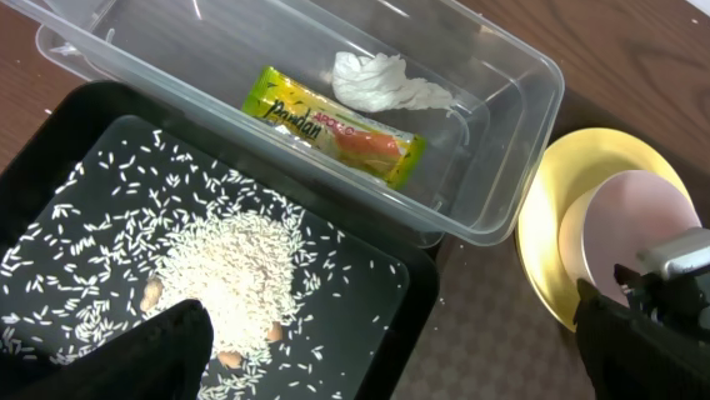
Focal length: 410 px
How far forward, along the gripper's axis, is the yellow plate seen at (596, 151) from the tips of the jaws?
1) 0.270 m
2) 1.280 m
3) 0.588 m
1) 0.270 m

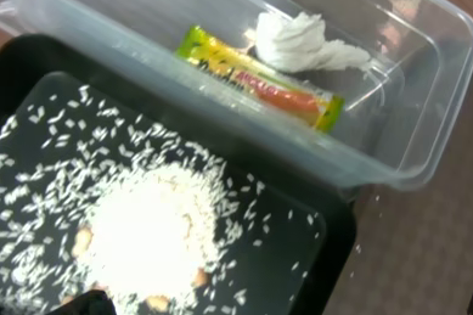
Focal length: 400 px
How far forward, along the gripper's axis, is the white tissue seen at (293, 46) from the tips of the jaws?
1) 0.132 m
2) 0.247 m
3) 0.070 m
2) 0.247 m

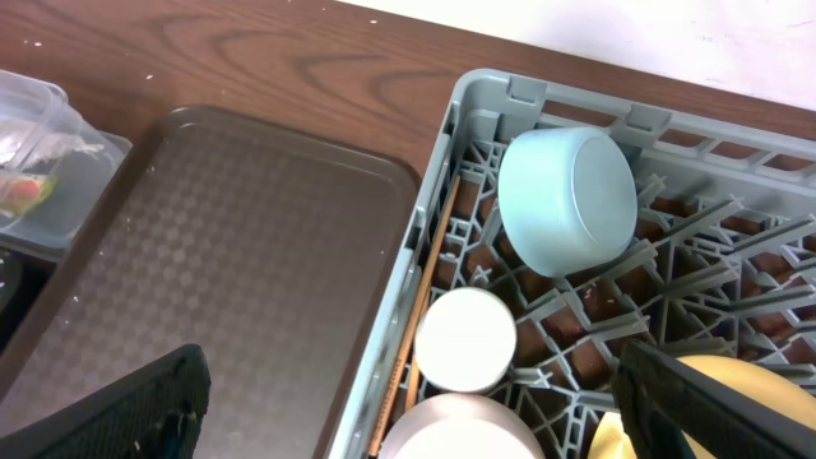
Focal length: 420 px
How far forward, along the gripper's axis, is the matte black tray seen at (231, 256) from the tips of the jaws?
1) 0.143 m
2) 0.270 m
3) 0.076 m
2) 0.270 m

